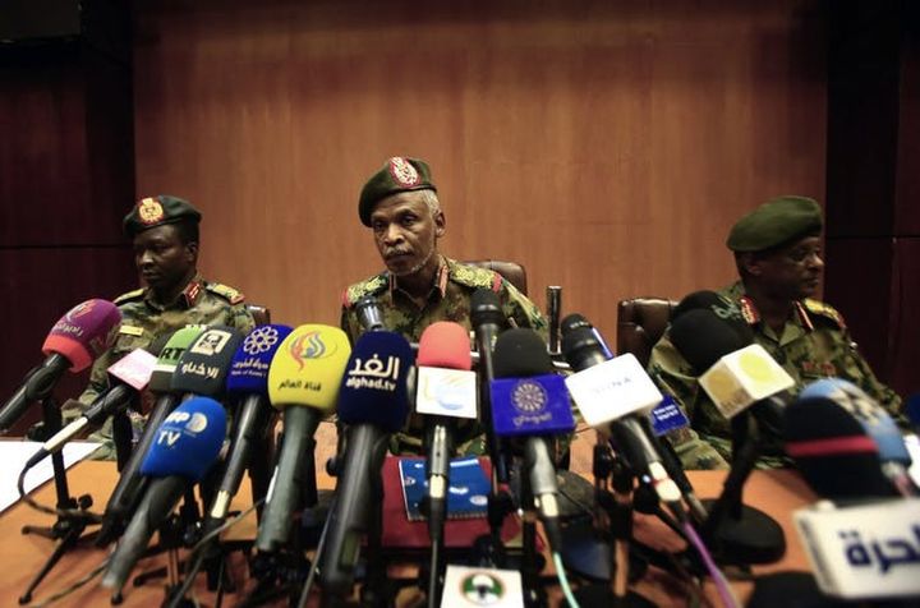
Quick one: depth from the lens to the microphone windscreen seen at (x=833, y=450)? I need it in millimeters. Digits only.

465

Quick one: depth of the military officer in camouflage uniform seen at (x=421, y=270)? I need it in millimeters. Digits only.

1382

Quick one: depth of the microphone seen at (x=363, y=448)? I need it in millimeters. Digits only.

573

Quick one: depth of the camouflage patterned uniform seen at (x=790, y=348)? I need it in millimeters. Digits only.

1309

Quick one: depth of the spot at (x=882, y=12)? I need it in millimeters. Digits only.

1951

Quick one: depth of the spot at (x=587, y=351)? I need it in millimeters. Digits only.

658

